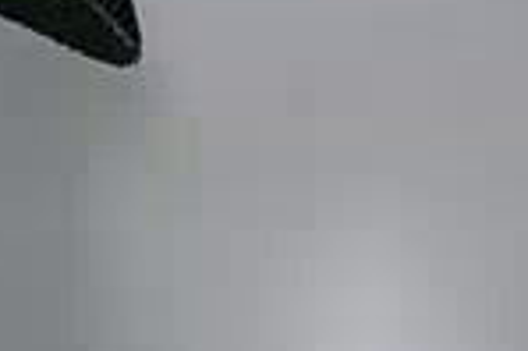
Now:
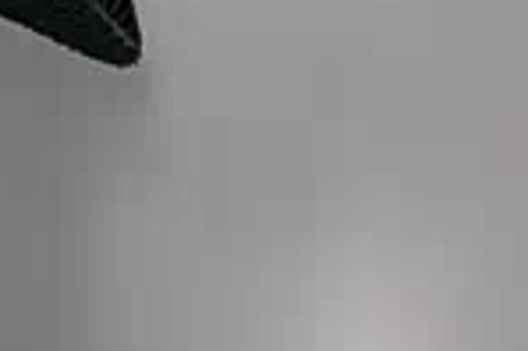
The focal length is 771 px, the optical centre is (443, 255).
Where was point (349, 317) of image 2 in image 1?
[316, 265]
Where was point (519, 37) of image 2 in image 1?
out of view
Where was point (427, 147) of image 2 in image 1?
[391, 93]
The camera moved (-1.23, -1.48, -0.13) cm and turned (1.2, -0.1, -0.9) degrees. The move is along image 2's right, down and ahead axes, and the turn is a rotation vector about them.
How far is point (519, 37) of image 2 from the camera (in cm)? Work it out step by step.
In image 1: out of view, so can't triangulate
Estimated depth ≈ 32.5 cm
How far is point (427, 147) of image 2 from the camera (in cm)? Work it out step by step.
In image 1: (391, 93)
Lens distortion: small
Corrected for the turn = (391, 93) rotated by (-1.2, 0.1, 0.9) degrees = (395, 109)
Parallax in y = 109 − 147 = -38 px
Pixels from centre = 109 − 255 = -146 px
Depth = (focal length × move down − pixels from centre × move ahead) / parallax = (771 × (-1.48) − (-146) × (-0.13)) / (-38) = (-1141.08 − 18.98) / (-38) = -1160.06 / (-38) = 30.5 cm
